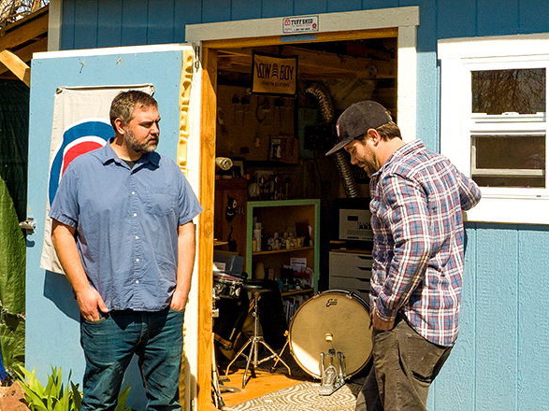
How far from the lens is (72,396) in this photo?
4861 millimetres

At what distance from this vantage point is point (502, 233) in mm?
3958

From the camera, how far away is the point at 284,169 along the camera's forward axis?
8.46 metres

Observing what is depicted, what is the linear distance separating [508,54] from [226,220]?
384 centimetres

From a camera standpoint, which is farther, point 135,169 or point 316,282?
point 316,282

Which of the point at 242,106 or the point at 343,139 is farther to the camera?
the point at 242,106

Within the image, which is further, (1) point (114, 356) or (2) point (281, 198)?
(2) point (281, 198)

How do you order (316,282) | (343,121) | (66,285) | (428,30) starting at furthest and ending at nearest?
(316,282), (66,285), (428,30), (343,121)

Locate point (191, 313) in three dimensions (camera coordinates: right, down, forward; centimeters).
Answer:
(-55, 71, 487)

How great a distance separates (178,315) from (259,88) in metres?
3.19

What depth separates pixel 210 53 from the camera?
5006 millimetres

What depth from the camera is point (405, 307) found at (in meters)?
3.11

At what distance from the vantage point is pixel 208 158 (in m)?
4.90

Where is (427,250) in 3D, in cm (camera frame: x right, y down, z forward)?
(61, 18, 296)

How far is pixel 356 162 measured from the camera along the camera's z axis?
131 inches

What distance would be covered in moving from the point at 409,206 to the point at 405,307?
17.7 inches

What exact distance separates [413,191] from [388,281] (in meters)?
0.38

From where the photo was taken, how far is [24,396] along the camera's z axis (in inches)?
213

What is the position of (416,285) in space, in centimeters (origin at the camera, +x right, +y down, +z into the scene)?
(58, 33, 302)

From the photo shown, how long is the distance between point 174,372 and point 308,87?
17.9 ft

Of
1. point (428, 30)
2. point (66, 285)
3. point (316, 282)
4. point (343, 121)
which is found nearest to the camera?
point (343, 121)

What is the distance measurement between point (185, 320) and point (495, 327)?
198cm

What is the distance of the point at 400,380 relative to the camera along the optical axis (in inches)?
122
